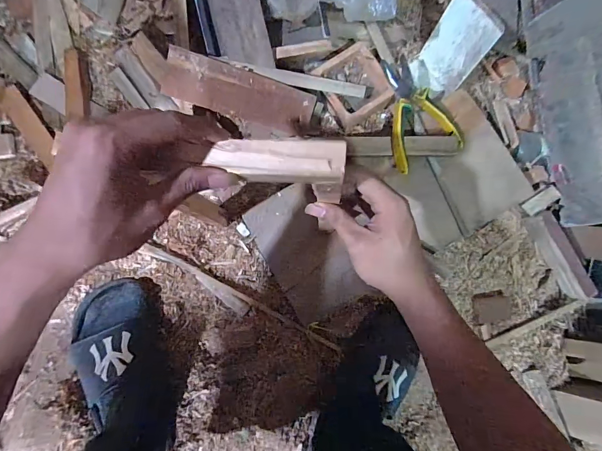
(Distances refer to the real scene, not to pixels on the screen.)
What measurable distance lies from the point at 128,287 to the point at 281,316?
0.22 metres

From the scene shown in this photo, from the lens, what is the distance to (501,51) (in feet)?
2.05

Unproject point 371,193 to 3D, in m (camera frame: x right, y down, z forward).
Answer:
(0.064, -0.030, 0.323)

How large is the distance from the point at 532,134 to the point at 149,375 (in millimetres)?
686

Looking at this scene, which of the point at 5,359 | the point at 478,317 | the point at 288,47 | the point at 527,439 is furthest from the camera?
the point at 478,317

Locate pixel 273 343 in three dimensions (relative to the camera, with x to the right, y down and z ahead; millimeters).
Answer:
(-41, 175, 521)

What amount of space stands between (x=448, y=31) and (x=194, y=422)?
69.6cm

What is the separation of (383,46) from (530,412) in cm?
51.3

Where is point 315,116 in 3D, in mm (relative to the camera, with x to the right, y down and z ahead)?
(21, -161, 522)

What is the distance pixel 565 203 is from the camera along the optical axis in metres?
0.55

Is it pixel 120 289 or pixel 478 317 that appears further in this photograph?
pixel 478 317

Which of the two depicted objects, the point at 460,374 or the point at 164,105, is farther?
the point at 164,105

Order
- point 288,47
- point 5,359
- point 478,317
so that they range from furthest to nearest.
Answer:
1. point 478,317
2. point 288,47
3. point 5,359

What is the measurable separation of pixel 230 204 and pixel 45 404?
1.249 ft

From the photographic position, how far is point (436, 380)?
0.33 meters

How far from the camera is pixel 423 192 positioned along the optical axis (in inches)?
21.00

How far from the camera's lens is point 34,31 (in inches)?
19.67

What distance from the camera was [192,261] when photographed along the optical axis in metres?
0.52

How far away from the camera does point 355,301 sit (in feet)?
1.75

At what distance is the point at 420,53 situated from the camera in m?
0.58

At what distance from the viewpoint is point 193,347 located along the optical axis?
1.724 ft

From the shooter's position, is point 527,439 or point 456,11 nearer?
point 527,439
